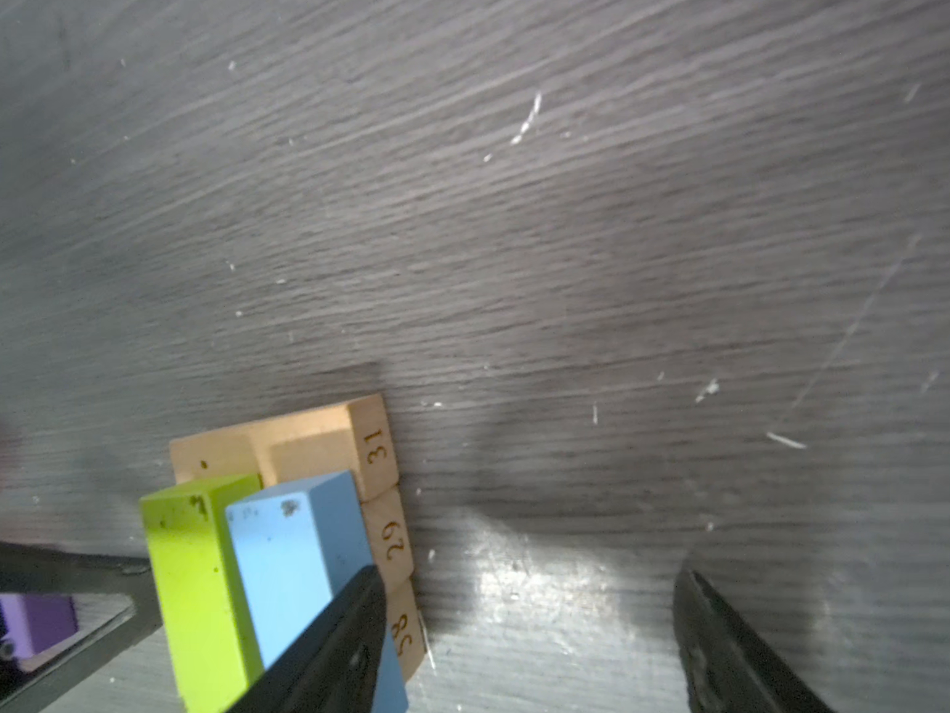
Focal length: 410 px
1. From the camera's perspective, should a hand pushing the blue block seen at (x=297, y=529) sideways toward the gripper start on its right or left side?
Left
2. After flipping this image so top swaps with bottom, is the lime green rectangular block seen at (x=194, y=567) on the left or right?
Left
